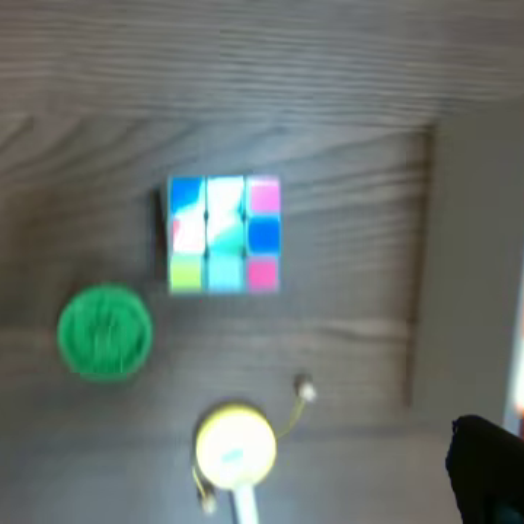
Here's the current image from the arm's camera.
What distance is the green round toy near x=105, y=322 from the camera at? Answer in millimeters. about 262 millimeters
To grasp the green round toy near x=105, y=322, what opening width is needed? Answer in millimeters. about 51 millimeters
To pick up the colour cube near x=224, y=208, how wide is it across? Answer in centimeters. about 5.5 centimeters
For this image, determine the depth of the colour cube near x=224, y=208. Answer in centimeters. about 22.9 centimeters
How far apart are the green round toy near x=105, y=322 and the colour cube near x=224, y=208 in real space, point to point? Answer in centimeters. about 9.4 centimeters
